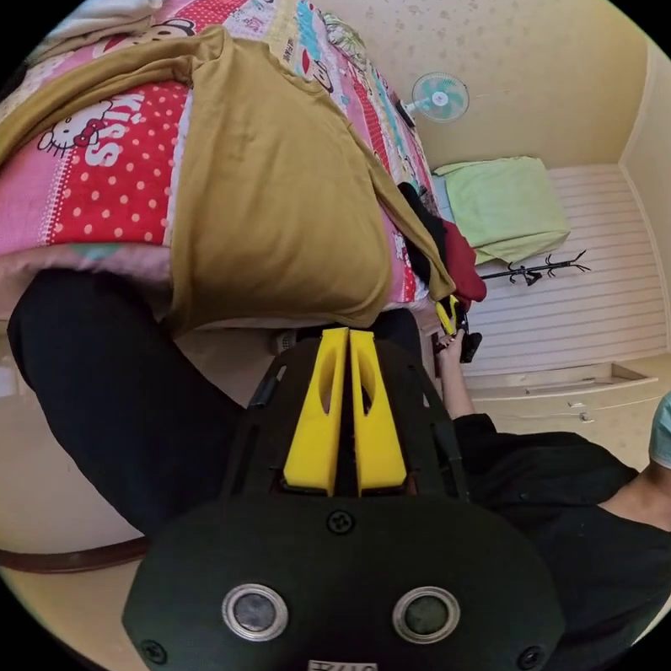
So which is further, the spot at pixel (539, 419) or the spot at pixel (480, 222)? spot at pixel (480, 222)
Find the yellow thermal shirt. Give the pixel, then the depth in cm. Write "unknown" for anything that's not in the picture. (281, 195), 28 cm
